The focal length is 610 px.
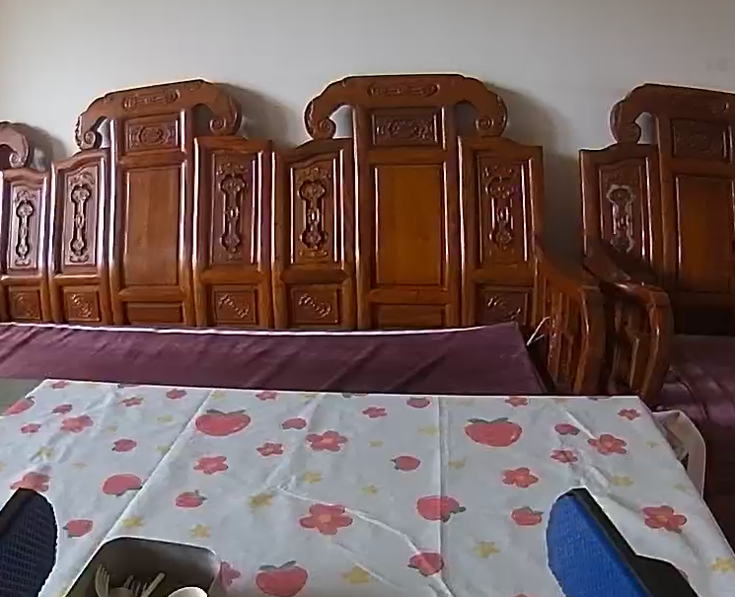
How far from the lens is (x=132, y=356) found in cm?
136.8

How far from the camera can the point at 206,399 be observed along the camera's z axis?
0.921 metres

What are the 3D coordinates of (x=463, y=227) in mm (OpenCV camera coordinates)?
(243, -180, 1523)

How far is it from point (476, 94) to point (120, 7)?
1.059 meters

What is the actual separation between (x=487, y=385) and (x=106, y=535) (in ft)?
2.654

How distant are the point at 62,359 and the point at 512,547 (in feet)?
3.922

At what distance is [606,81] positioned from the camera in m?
1.474

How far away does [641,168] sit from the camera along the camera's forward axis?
146.4 centimetres

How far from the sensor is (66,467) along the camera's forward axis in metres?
0.713

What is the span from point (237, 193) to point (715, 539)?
1382mm

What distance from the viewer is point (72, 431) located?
805mm

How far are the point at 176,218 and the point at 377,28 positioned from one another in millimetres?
757

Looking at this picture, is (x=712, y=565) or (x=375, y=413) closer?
(x=712, y=565)

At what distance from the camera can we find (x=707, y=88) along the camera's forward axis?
1435 millimetres

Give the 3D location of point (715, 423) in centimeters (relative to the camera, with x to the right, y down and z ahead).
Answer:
(63.7, 21.5, 95.6)

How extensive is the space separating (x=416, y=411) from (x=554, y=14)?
3.831 feet

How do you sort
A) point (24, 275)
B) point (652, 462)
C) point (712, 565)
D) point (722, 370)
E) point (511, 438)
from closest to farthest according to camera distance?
point (712, 565)
point (652, 462)
point (511, 438)
point (722, 370)
point (24, 275)

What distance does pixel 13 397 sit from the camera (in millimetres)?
917

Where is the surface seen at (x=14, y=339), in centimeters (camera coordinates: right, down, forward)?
(-99.1, 10.9, 150.6)

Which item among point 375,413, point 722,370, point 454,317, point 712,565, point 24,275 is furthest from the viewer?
point 24,275

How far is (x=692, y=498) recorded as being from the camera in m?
0.630

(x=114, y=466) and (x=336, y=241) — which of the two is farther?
(x=336, y=241)

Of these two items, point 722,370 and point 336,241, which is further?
point 336,241
